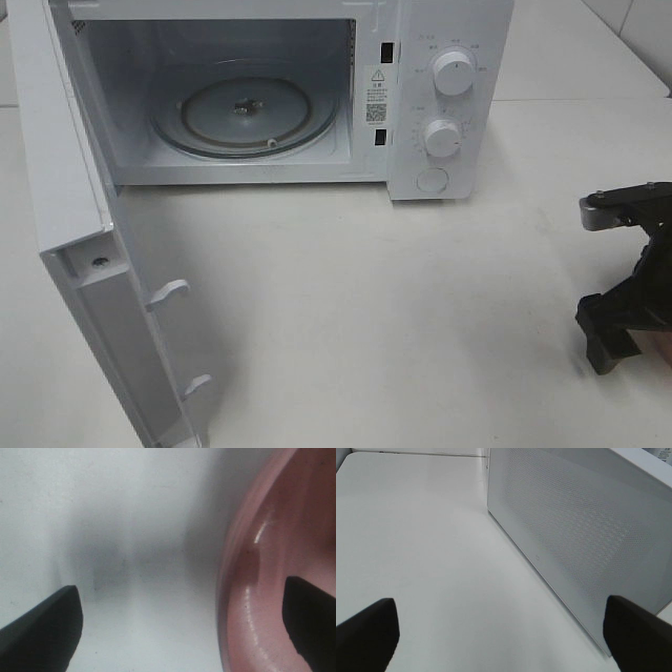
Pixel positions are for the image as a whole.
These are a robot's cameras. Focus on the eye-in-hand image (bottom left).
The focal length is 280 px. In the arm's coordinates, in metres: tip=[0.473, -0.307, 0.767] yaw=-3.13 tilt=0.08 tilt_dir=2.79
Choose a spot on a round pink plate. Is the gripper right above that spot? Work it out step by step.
Round pink plate: pixel (287, 573)
Going straight down, the gripper lands at: (175, 587)
Error right in the image ≈ 0.054 m
Error up in the image ≈ 0.005 m
Image right, in the arm's axes = (cos(yaw), sin(yaw)) = (cos(-3.13), sin(-3.13)) = (-1.000, -0.012)
Image up, in the arm's axes = (-sin(yaw), cos(yaw)) = (0.012, -1.000)
Move = error right × image right + error up × image up = 0.054 × (-1.000, -0.012) + 0.005 × (0.012, -1.000) = (-0.054, -0.006) m
Goal = tip + move = (0.473, -0.307) + (-0.054, -0.006) = (0.419, -0.313) m
Distance to move = √((-0.054)² + (-0.006)²) = 0.054 m
Lined up (within 0.02 m)? 0.054 ≥ 0.02, so no
